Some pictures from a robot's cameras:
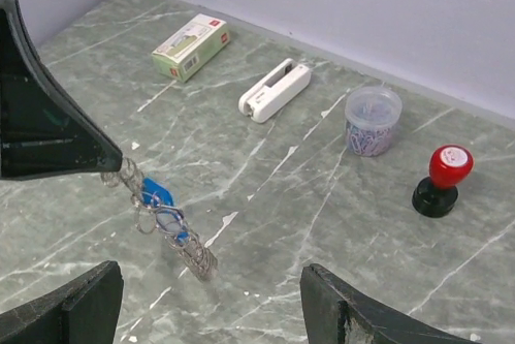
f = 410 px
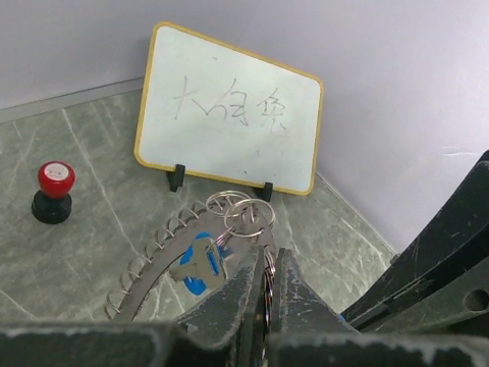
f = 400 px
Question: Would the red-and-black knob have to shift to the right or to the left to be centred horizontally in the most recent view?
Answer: right

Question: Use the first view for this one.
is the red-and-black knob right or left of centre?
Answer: right

